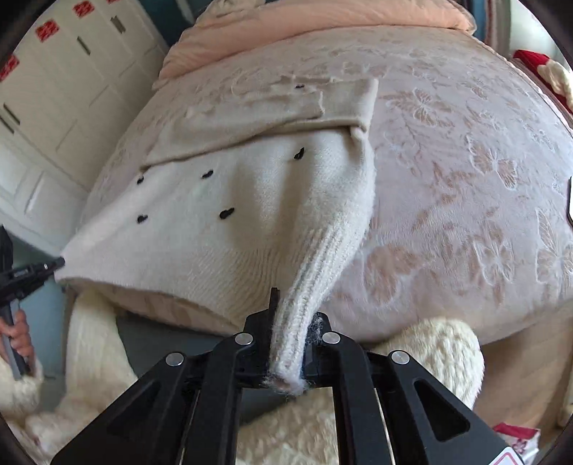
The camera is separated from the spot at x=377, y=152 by 30 cm.
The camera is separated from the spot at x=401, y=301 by 21 cm.
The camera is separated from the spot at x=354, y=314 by 21 cm.
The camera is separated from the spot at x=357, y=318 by 21 cm.
